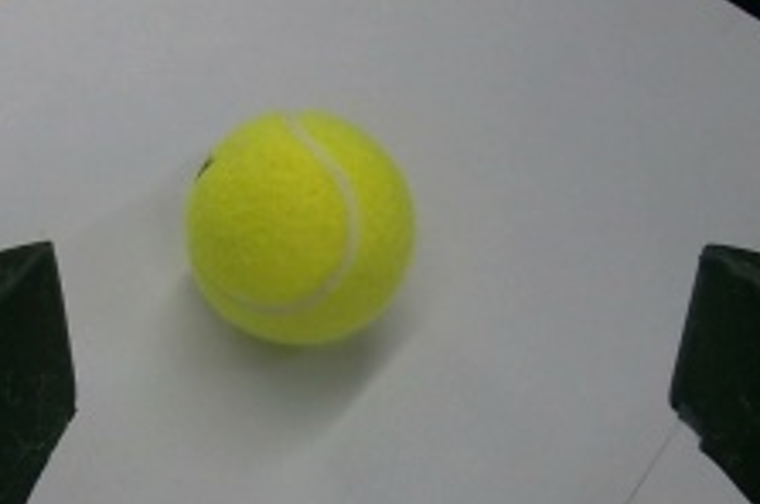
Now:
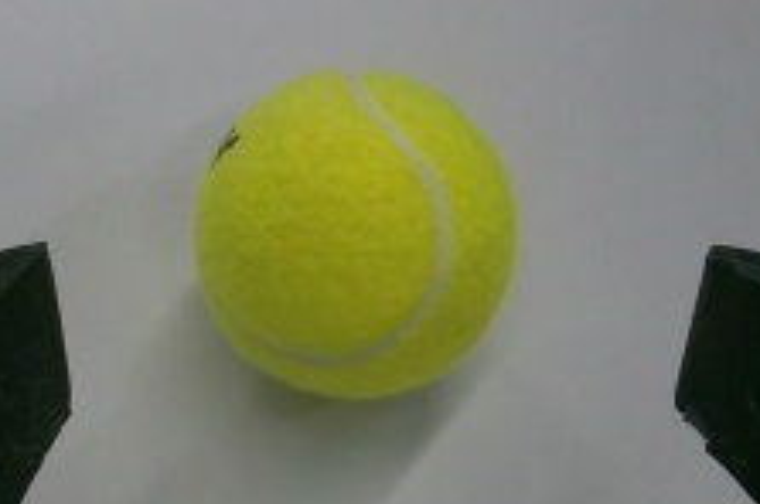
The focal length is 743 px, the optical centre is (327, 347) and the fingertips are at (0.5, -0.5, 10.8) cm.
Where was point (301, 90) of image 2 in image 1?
[253, 124]
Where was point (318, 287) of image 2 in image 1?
[269, 255]
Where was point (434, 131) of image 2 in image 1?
[345, 147]
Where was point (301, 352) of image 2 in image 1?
[262, 304]
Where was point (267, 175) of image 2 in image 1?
[232, 182]
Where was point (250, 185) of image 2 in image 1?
[221, 190]
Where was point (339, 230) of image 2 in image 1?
[280, 215]
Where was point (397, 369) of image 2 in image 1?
[329, 315]
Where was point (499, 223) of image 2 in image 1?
[395, 209]
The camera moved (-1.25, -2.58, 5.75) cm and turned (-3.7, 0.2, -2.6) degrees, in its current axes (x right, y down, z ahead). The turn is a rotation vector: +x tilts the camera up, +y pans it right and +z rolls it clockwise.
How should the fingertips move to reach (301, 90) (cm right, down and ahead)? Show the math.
In image 1: (253, 124)
Lens distortion: small
Without the rotation = (253, 124) rotated by (3.7, -0.2, 2.6) degrees = (260, 67)
Parallax in x = 260 − 301 = -41 px
Pixels from centre = 260 − 327 = -67 px
Depth = (focal length × move right − pixels from centre × move ahead) / parallax = (743 × (-1.25) − (-67) × 5.75) / (-41) = (-928.75 − (-385.25)) / (-41) = -543.5 / (-41) = 13.3 cm
Right of the camera = (x − centre x) × depth / focal length = (301 − 327) × 13.3 / 743 = -0.5 cm
Down from the camera = (y − centre y) × depth / focal length = (90 − 347) × 13.3 / 743 = -4.6 cm
From the fingertips = (right, down, depth) − fingertips = (-0.5, -4.6, 13.3) − (0.5, -0.5, 10.8) = (-1.0, -4.1, 2.5) cm
Between the fingers? no
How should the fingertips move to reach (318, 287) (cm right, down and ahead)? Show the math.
In image 1: (269, 255)
Lens distortion: small
Without the rotation = (269, 255) rotated by (3.7, -0.2, 2.6) degrees = (271, 203)
Parallax in y = 203 − 287 = -84 px
Pixels from centre = 203 − 347 = -144 px
Depth = (focal length × move down − pixels from centre × move ahead) / parallax = (743 × (-2.58) − (-144) × 5.75) / (-84) = (-1916.94 − (-828)) / (-84) = -1088.94 / (-84) = 13.0 cm
Right of the camera = (x − centre x) × depth / focal length = (318 − 327) × 13.0 / 743 = -0.2 cm
Down from the camera = (y − centre y) × depth / focal length = (287 − 347) × 13.0 / 743 = -1.0 cm
From the fingertips = (right, down, depth) − fingertips = (-0.2, -1.0, 13.0) − (0.5, -0.5, 10.8) = (-0.7, -0.5, 2.2) cm
Between the fingers? no
